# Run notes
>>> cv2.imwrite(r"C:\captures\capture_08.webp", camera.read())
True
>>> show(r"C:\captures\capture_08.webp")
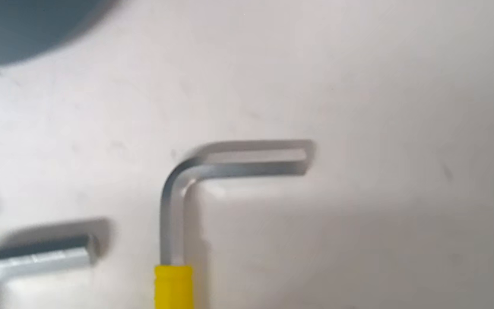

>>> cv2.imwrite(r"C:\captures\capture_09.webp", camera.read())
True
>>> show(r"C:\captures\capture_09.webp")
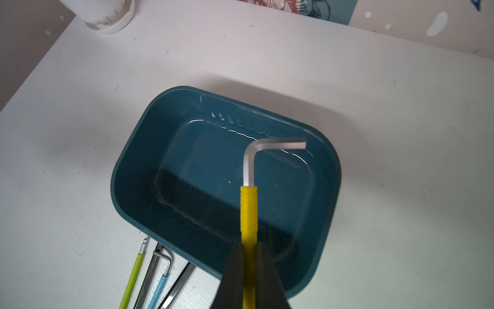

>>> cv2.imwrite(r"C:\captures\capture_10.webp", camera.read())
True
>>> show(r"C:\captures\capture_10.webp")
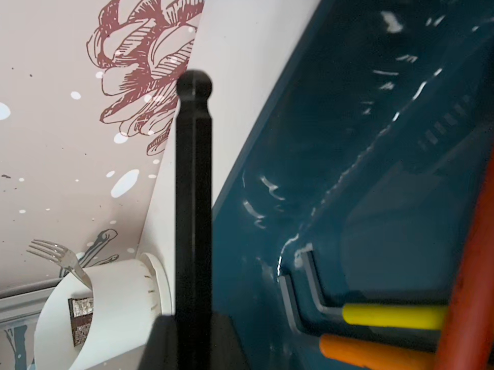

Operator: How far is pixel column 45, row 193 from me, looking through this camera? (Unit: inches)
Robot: 17.2 in.
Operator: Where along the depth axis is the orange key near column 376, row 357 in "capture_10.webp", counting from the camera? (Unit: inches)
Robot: 7.4 in.
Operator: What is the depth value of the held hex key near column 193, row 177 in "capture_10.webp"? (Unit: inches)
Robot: 3.3 in.
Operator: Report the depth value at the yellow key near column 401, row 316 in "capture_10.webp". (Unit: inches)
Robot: 6.9 in.
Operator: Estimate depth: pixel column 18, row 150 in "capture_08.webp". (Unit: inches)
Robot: 4.0 in.
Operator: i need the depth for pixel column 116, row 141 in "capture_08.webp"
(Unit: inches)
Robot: 4.1 in.
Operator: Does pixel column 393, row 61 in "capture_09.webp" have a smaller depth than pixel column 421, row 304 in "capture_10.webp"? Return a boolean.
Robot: False
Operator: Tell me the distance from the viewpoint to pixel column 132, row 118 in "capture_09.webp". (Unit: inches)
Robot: 12.1 in.
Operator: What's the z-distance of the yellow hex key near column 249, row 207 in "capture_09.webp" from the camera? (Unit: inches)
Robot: 3.5 in.
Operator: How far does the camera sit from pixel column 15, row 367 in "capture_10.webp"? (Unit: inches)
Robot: 21.3 in.
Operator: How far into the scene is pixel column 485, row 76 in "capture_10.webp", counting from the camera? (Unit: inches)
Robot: 5.4 in.
